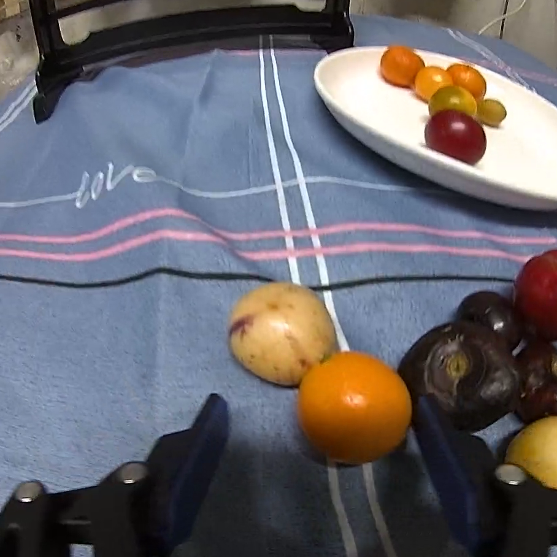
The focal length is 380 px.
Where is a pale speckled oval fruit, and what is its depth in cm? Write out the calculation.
Location: (281, 332)
Endpoints: (242, 365), (319, 298)
Size in the image = √((319 - 242)² + (365 - 298)²) = 102 px
True size ≈ 3.8 cm
Distance from the camera = focal length × true size / size in the image = 380 × 3.8 / 102 = 14.2 cm
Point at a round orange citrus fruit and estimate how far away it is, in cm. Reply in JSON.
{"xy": [354, 406], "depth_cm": 11.0}
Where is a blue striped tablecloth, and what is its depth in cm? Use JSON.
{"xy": [74, 313], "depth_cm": 15.3}
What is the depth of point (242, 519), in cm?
11.3
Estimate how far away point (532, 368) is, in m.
0.137
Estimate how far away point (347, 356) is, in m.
0.122
